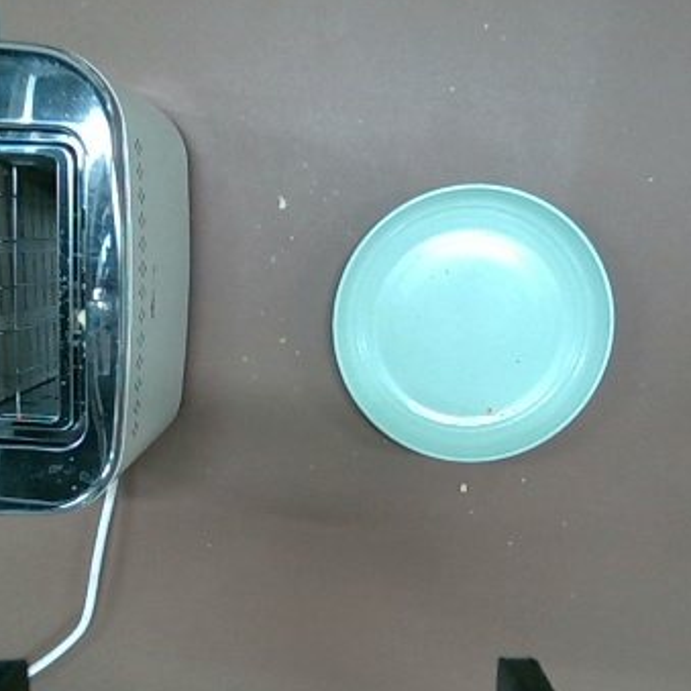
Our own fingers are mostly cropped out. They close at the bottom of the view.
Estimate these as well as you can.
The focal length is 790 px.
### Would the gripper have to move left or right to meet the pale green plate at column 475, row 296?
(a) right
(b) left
a

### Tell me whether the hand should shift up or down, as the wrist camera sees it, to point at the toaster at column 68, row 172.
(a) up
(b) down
a

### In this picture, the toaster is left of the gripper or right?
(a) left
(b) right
a

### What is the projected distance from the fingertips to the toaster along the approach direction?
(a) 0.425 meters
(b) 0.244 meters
b

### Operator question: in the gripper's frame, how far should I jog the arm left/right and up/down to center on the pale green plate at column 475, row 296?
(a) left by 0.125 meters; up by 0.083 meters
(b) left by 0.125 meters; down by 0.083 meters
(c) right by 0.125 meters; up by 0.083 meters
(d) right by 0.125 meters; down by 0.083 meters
c

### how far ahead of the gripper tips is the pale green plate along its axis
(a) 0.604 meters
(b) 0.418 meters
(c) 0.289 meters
b

